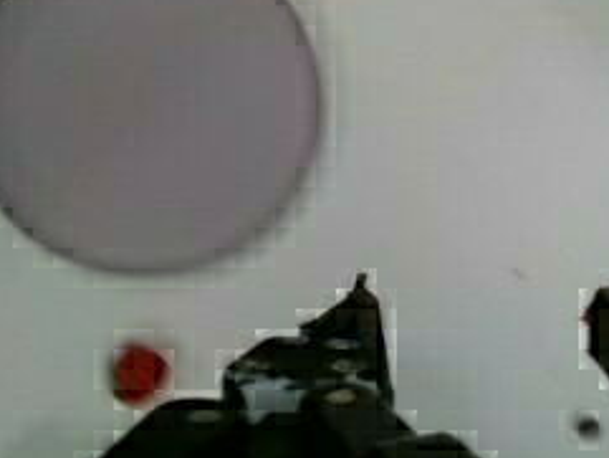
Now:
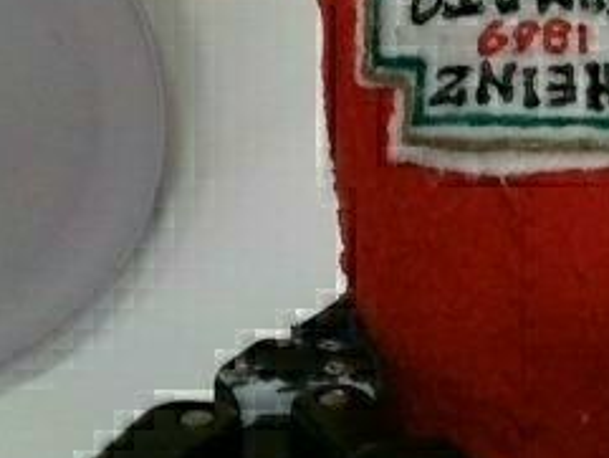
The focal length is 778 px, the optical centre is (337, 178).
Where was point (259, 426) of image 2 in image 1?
on the gripper
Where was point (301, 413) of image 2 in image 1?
on the gripper
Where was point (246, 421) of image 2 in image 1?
on the gripper
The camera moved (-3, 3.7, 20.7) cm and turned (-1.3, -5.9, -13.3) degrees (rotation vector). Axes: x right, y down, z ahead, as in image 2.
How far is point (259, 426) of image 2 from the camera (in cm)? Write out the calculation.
Match in image 1: it moves with the camera, so can't triangulate
Estimated depth ≈ 11.1 cm
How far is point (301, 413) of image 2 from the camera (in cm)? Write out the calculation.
Match in image 1: it moves with the camera, so can't triangulate
Estimated depth ≈ 10.5 cm
